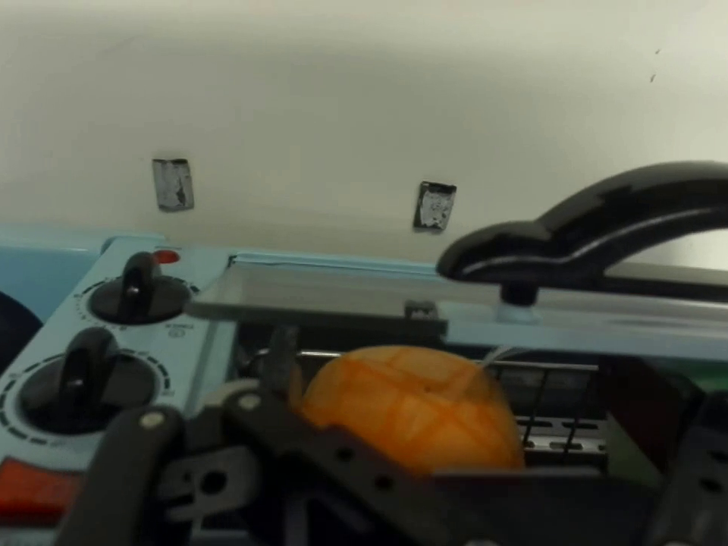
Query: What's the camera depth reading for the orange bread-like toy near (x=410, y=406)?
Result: ~0.173 meters.
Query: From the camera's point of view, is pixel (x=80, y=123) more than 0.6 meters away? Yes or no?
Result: No.
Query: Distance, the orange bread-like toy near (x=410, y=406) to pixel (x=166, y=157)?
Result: ~0.177 meters.
